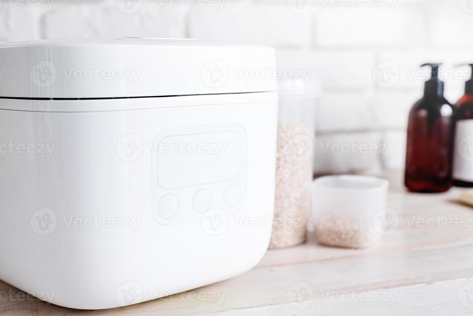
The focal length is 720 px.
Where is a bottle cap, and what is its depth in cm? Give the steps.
Position in the image: (433, 81)
Edge pixels: (432, 63), (434, 95)
Size in the image = sqrt((434 - 432)^2 + (95 - 63)^2) = 32 px
Physical size: about 5.5 cm
Distance = focal length * physical size / size in the image = 720 * 5.5 / 32 = 123.8 cm
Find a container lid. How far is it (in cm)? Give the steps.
Position in the image: (299, 88)
Edge pixels: (278, 88), (320, 87)
Size in the image = sqrt((320 - 278)^2 + (88 - 87)^2) = 42 px
Physical size: about 5.8 cm
Distance = focal length * physical size / size in the image = 720 * 5.8 / 42 = 99.4 cm
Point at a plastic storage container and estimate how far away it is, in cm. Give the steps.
Position in the image: (293, 161)
Edge pixels: (288, 245), (299, 80)
Size in the image = sqrt((299 - 288)^2 + (245 - 80)^2) = 165 px
Physical size: about 22.7 cm
Distance = focal length * physical size / size in the image = 720 * 22.7 / 165 = 99.1 cm
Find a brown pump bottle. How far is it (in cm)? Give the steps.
Position in the image: (430, 139)
Edge pixels: (426, 191), (434, 63)
Size in the image = sqrt((434 - 426)^2 + (191 - 63)^2) = 128 px
Physical size: about 22.1 cm
Distance = focal length * physical size / size in the image = 720 * 22.1 / 128 = 124.3 cm
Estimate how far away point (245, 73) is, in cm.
84.4
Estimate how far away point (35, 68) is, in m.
0.766
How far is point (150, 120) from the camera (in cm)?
79.1
